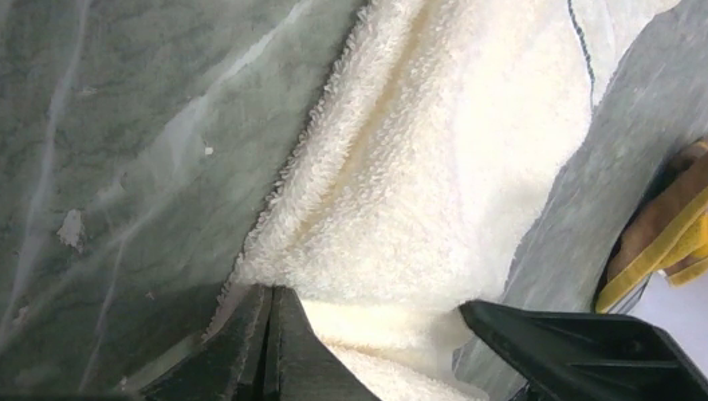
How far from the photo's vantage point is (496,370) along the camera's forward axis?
15.43 inches

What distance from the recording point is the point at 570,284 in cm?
45.6

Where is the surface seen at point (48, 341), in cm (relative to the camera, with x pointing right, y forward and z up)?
(-6.1, 10.9, -2.8)

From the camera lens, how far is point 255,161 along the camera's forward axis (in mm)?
135

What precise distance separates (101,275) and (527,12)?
135 millimetres

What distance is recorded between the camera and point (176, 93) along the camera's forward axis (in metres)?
0.111

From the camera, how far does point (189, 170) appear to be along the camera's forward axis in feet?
0.396

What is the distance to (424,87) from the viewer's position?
14.6cm

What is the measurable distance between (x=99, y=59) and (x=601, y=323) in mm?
209

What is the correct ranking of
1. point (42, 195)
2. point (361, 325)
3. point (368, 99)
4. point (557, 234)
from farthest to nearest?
point (557, 234)
point (361, 325)
point (368, 99)
point (42, 195)

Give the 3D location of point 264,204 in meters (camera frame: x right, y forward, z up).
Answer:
(-0.023, 0.144, -0.001)

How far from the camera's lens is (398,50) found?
14.5cm

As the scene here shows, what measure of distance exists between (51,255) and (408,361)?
0.131 meters

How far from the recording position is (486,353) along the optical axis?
1.151 ft

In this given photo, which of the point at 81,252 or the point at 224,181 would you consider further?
the point at 224,181

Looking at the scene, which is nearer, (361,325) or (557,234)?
(361,325)

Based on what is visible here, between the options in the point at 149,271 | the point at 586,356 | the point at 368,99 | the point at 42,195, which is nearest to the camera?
the point at 42,195

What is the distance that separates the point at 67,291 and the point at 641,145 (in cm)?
42.6

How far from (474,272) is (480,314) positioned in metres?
0.021

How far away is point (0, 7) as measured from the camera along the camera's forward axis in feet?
0.265

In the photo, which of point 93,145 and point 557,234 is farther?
point 557,234

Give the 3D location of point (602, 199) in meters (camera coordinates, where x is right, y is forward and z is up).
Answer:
(0.171, 0.418, 0.000)

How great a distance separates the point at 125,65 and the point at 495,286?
18.2cm
